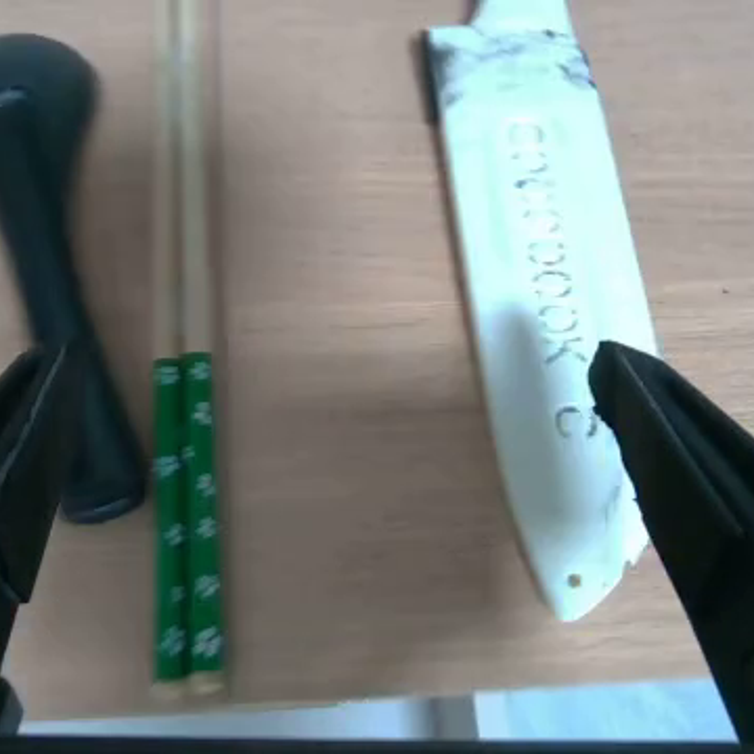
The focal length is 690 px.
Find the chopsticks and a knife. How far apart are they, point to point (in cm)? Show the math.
Chopsticks: pixel (187, 419), depth ≈ 16.5 cm
Knife: pixel (537, 359), depth ≈ 16.8 cm
Offset in the image plane ≈ 8.6 cm
Depth offset = 16.8 - 16.5 = 0.3 cm
Straight-line distance = √(offset in the image plane² + depth offset²) = √(8.6² + 0.3²) = 8.6 cm
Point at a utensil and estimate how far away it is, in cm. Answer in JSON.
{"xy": [47, 273], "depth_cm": 17.1}
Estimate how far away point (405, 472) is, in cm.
16.7
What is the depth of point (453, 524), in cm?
16.3
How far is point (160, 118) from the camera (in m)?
0.206
